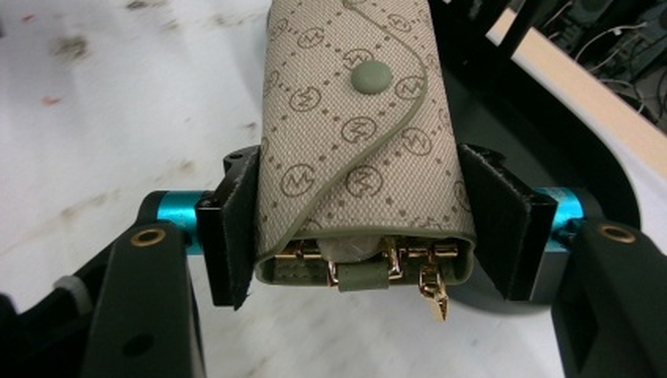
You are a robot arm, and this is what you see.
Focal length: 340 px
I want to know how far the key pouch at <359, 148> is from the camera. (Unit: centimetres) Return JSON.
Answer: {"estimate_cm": 9}
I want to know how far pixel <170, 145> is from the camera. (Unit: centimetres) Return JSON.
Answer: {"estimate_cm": 22}
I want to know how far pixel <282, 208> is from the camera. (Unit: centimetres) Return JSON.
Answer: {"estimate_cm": 9}
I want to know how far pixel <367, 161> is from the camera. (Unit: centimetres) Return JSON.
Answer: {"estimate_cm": 9}
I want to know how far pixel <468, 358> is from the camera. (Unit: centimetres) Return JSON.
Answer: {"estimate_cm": 17}
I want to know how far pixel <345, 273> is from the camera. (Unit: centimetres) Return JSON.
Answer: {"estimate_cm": 9}
